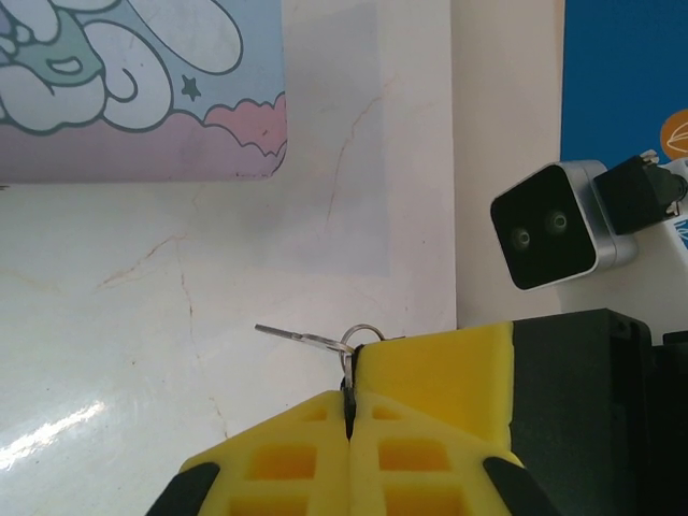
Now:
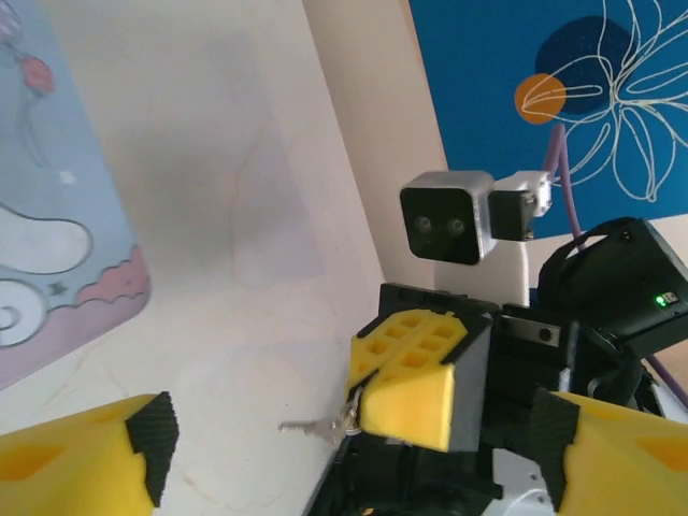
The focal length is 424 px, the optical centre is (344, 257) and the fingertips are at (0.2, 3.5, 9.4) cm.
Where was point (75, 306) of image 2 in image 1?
[203, 124]
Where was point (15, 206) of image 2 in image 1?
out of view
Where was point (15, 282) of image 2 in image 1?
[147, 46]
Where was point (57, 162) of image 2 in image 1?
out of view
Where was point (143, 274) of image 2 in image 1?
[282, 133]
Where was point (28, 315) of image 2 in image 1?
[149, 100]
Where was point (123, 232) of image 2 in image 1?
[274, 69]
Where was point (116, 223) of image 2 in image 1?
[271, 54]
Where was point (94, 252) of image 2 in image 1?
[239, 69]
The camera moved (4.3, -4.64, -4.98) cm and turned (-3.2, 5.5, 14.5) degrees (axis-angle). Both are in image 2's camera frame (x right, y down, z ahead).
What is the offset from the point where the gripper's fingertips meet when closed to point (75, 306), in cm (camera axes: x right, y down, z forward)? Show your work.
Same point in image 1: (203, 124)
Lens distortion: small
Without the rotation = (203, 124) rotated by (3.2, -5.5, -14.5) degrees = (119, 139)
Shift in y = 139 - 306 = -167 px
Pixels from centre = 139 - 257 = -118 px
Depth = (focal length * move down - pixels from centre * move ahead) / shift = (424 * (-4.64) - (-118) * (-4.98)) / (-167) = (-1967.36 - 587.64) / (-167) = -2555 / (-167) = 15.3 cm
Right of the camera = (x - centre x) * depth / focal length = (75 - 344) * 15.3 / 424 = -9.7 cm
Down from the camera = (y - centre y) * depth / focal length = (306 - 257) * 15.3 / 424 = 1.8 cm
Offset = (right, down, depth) - fingertips = (-9.7, 1.8, 15.3) - (0.2, 3.5, 9.4) = (-9.9, -1.7, 5.9) cm
Would closing now pinch that exact spot? no
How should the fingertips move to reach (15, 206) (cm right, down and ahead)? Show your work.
Same point in image 1: out of view, so can't triangulate
Depth by eye ≈ 13.9 cm
Right of the camera = (x - centre x) * depth / focal length = (15 - 344) * 13.9 / 424 = -10.8 cm
Down from the camera = (y - centre y) * depth / focal length = (206 - 257) * 13.9 / 424 = -1.7 cm
Offset = (right, down, depth) - fingertips = (-10.8, -1.7, 13.9) - (0.2, 3.5, 9.4) = (-11.0, -5.2, 4.5) cm
Would closing now pinch that exact spot? no
